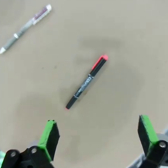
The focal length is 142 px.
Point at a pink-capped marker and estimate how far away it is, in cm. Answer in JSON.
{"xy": [87, 82], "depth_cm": 27.7}
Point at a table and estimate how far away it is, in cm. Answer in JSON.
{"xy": [147, 38], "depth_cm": 27.3}
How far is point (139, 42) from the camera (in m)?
0.274
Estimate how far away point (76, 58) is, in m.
0.271
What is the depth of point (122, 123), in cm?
31.6
